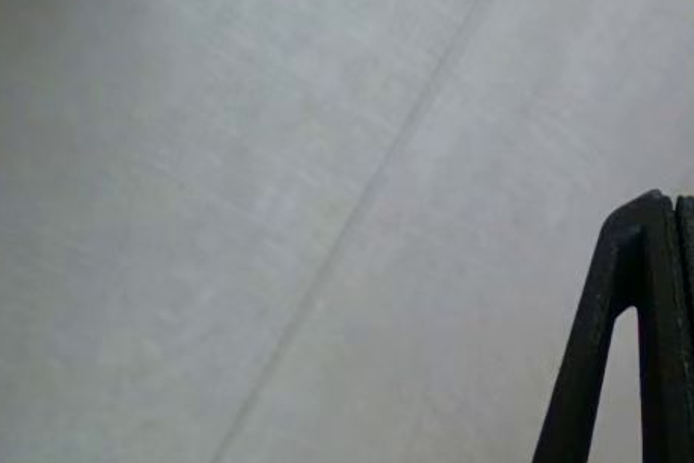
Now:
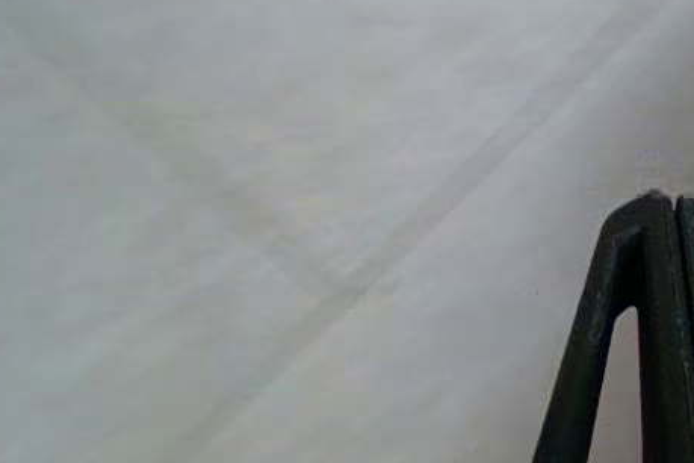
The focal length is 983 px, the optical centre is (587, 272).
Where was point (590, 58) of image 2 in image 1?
out of view
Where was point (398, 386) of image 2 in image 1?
out of view
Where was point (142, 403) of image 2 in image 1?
out of view
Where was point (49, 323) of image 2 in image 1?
out of view
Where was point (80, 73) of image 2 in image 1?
out of view
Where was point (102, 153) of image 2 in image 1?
out of view
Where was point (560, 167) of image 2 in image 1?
out of view
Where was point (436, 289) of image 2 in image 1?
out of view
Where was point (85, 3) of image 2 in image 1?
out of view
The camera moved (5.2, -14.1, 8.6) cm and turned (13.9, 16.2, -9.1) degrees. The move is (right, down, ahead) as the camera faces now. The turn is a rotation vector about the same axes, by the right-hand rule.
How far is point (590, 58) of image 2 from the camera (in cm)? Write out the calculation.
Match in image 1: out of view, so can't triangulate
Estimated depth ≈ 33.8 cm
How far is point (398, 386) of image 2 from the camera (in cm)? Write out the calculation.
Match in image 1: out of view, so can't triangulate
Estimated depth ≈ 35.4 cm
